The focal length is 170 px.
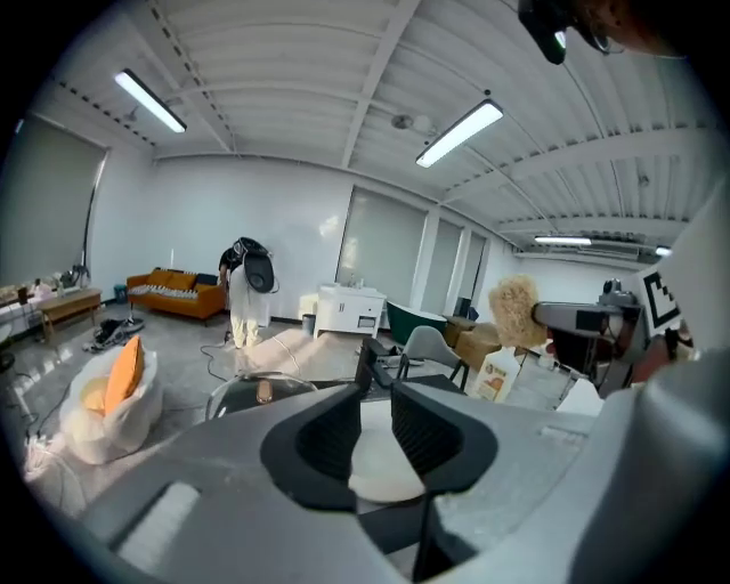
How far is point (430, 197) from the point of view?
2593 millimetres

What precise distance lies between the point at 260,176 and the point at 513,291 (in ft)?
10.246

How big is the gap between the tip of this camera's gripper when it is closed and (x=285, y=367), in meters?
1.794

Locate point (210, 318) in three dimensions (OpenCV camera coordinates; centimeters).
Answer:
(-227.6, 32.6, 193.0)

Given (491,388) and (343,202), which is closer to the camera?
(491,388)

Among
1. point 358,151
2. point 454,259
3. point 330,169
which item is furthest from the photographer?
point 454,259

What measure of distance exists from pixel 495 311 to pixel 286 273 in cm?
269.3

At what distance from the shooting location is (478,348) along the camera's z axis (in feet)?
7.115

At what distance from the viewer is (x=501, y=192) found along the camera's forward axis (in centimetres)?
200.3

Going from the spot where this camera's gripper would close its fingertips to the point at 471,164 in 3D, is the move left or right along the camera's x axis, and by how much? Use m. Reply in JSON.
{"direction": "right", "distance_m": 1.304}

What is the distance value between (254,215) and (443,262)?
3404mm

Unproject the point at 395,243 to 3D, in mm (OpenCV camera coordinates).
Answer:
(453, -929, 2937)

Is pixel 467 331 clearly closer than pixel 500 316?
No

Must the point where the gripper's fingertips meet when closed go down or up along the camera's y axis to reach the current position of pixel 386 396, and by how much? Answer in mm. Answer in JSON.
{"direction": "down", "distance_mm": 271}

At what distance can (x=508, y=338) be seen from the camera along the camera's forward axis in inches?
6.74

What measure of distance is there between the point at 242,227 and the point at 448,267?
12.266ft

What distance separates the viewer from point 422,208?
2.864m

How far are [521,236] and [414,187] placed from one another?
9.130 feet

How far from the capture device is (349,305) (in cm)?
237.8

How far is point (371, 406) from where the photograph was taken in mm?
477

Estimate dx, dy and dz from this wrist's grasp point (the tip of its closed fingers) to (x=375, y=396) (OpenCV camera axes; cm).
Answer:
(1.2, 26.8, 39.4)

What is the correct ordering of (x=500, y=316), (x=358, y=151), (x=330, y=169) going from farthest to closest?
1. (x=330, y=169)
2. (x=358, y=151)
3. (x=500, y=316)

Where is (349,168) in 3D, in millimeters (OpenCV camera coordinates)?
(-292, -1875, 2166)

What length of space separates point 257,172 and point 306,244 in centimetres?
137.4

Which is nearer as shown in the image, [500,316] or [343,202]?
[500,316]

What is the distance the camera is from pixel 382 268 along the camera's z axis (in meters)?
2.965

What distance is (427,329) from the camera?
132.0 centimetres
